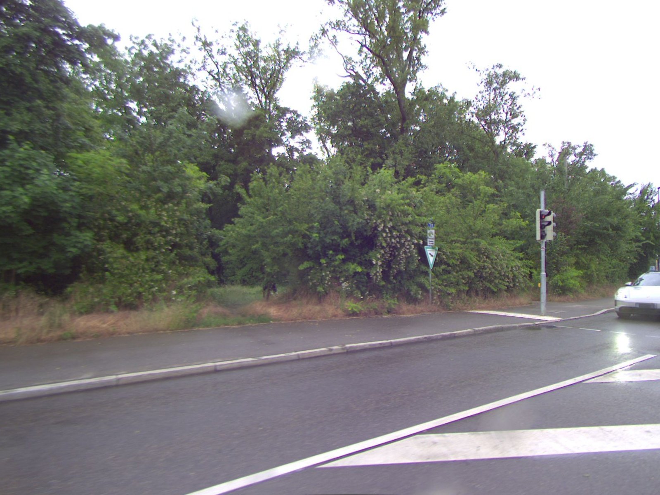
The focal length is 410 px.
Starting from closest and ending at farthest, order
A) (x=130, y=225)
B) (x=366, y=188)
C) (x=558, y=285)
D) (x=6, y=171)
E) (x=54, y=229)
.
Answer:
(x=6, y=171) → (x=54, y=229) → (x=130, y=225) → (x=366, y=188) → (x=558, y=285)

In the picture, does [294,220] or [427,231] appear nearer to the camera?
[294,220]

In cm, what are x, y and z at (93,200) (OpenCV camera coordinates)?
(-582, -112, 1036)

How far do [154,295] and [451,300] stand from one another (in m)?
9.55

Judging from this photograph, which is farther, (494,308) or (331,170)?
(494,308)

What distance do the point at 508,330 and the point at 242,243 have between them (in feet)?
24.3

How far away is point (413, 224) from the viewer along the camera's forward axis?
1218cm

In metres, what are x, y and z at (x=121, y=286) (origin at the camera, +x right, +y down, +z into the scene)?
(-5.26, 0.95, 10.61)

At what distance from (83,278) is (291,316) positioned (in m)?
5.32

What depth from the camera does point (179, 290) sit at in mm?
11470

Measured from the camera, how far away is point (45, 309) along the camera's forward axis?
29.3 ft

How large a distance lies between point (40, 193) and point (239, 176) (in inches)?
697

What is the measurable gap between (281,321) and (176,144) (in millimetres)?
5837

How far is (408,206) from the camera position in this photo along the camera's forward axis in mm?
11787

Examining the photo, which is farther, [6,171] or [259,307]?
[259,307]

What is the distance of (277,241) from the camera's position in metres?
11.9

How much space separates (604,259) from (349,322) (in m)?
17.7

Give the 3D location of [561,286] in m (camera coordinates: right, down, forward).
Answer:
(10.62, 1.69, 18.01)

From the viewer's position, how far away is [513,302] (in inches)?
612

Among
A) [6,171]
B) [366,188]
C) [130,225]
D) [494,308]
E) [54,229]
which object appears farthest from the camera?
[494,308]

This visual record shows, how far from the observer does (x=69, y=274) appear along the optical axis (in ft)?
37.2

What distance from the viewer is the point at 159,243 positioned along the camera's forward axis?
1126 centimetres

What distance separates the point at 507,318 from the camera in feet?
34.7
